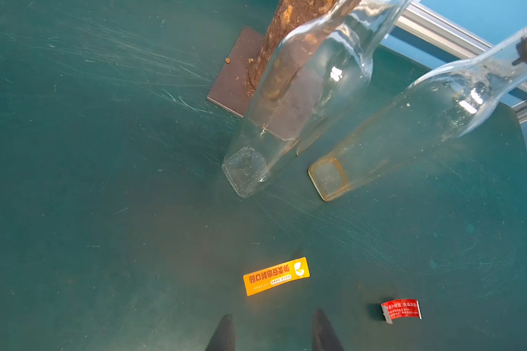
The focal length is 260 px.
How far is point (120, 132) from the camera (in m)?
0.282
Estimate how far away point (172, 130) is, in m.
0.303
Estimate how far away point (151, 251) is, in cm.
25.9
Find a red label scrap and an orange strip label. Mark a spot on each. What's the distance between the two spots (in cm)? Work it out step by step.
Red label scrap: at (401, 310), depth ≈ 33.0 cm
Orange strip label: at (276, 275), depth ≈ 29.4 cm
Difference across the image ≈ 17.0 cm
Depth difference = 33.0 − 29.4 = 3.6 cm
Total distance = √(difference across the image² + depth difference²) = √(17.0² + 3.6²) = 17.4 cm
